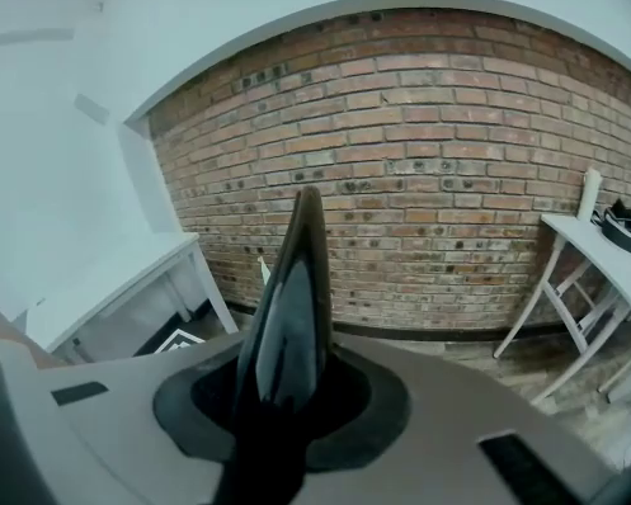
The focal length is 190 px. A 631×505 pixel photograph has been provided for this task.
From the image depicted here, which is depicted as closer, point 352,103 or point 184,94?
point 352,103

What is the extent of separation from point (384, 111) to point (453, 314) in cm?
92.7

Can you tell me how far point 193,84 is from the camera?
1.779 ft

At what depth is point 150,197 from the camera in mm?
813

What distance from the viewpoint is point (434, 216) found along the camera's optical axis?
0.64 metres

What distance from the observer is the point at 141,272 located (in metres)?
0.50

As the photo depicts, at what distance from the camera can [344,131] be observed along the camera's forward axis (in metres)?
0.57

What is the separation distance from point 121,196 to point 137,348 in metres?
0.98

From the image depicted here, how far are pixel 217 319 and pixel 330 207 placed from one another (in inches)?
45.16

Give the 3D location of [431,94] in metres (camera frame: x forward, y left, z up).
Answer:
(0.440, -0.376, 0.466)

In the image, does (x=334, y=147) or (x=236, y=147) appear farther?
(x=236, y=147)

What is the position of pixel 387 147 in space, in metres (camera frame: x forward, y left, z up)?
(0.564, -0.247, 0.335)

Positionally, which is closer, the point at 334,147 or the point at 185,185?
the point at 334,147

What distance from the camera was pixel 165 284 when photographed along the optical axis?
104.8cm

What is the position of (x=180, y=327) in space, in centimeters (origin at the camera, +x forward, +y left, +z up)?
(116.5, 96.9, -58.9)

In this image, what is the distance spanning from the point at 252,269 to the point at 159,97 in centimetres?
100.2

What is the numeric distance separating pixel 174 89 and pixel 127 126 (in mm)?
406

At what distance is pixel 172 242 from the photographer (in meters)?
0.67

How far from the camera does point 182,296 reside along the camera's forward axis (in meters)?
1.15

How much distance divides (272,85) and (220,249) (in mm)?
876

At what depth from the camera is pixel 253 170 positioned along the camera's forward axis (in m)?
0.72
